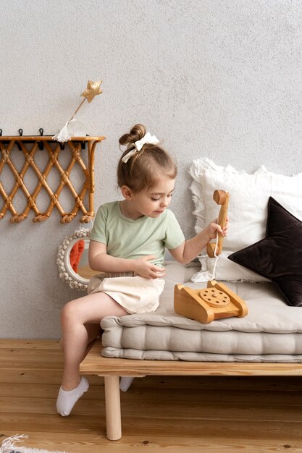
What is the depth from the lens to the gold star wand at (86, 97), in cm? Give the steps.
Opposite edges: (100, 81), (61, 142)
True size parallel to the image plane ≈ 33.8 cm
Apparent size = sqrt((100 - 61)^2 + (142 - 81)^2) = 72 px
Focal length ≈ 510 px
Distance = focal length * true size / apparent size = 510 * 33.8 / 72 = 239.4 cm
